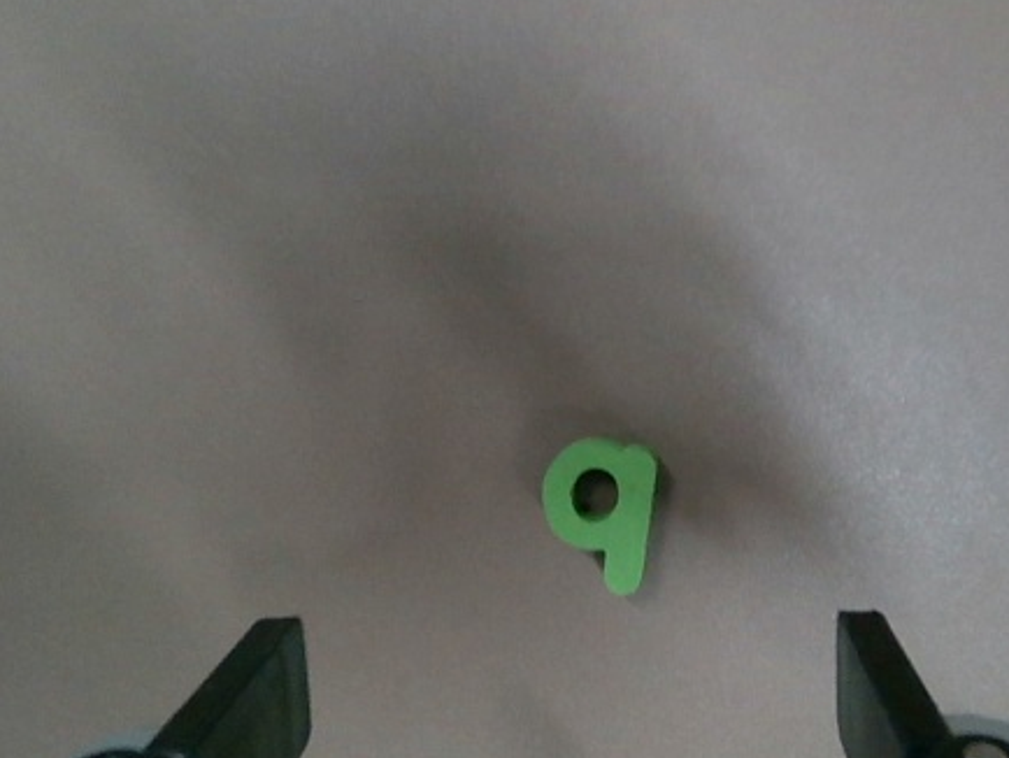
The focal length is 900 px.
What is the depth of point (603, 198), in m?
0.201
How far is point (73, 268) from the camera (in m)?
0.206
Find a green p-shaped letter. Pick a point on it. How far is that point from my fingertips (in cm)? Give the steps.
Where the fingertips would meet: pixel (573, 629), depth ≈ 16.4 cm
Green p-shaped letter: pixel (614, 531), depth ≈ 19.7 cm
Ahead = object depth - fingertip depth = 19.7 - 16.4 = 3.3 cm
Right of the fingertips ≈ 0.7 cm
Down from the fingertips ≈ -0.9 cm
Distance = sqrt(ahead^2 + right^2 + down^2) = sqrt(3.3^2 + 0.7^2 + (-0.9)^2) = 3.5 cm
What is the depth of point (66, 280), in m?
0.206
